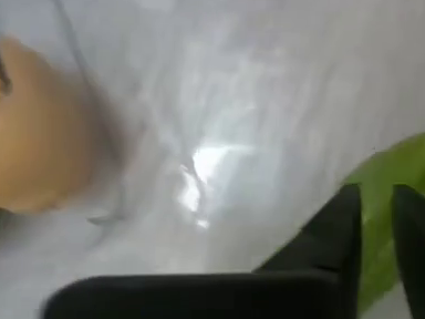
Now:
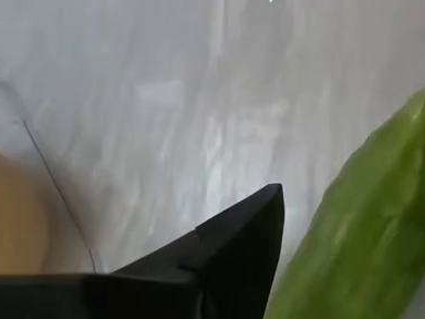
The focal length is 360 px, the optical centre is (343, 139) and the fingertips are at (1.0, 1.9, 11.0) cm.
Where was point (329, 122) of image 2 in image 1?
[350, 115]
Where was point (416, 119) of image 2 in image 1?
out of view
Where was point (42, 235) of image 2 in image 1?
[89, 159]
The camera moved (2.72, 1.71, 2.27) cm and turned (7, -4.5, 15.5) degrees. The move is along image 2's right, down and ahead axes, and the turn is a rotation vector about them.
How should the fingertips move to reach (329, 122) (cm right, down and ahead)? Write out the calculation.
Same point in image 1: (350, 115)
Lens distortion: small
With the camera's turn undone = (350, 115) rotated by (-7, 4.5, -15.5) degrees = (377, 154)
Shift in x = 377 - 329 = 48 px
Pixels from centre = 377 - 343 = 34 px
Depth = (focal length * move right - pixels from centre * move ahead) / shift = (360 * 2.72 - 34 * 2.27) / 48 = (979.2 - 77.18) / 48 = 902.02 / 48 = 18.8 cm
Right of the camera = (x - centre x) * depth / focal length = (329 - 343) * 18.8 / 360 = -0.7 cm
Down from the camera = (y - centre y) * depth / focal length = (122 - 139) * 18.8 / 360 = -0.9 cm
Offset = (right, down, depth) - fingertips = (-0.7, -0.9, 18.8) - (1.0, 1.9, 11.0) = (-1.7, -2.8, 7.8) cm
Would closing now pinch that exact spot? no
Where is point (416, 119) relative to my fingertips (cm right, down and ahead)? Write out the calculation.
Same point in image 1: out of view, so can't triangulate
Estimated depth ~ 17.3 cm
Right of the camera = (x - centre x) * depth / focal length = (416 - 343) * 17.3 / 360 = 3.5 cm
Down from the camera = (y - centre y) * depth / focal length = (119 - 139) * 17.3 / 360 = -1.0 cm
Offset = (right, down, depth) - fingertips = (3.5, -1.0, 17.3) - (1.0, 1.9, 11.0) = (2.5, -2.9, 6.3) cm
Would closing now pinch that exact spot? no
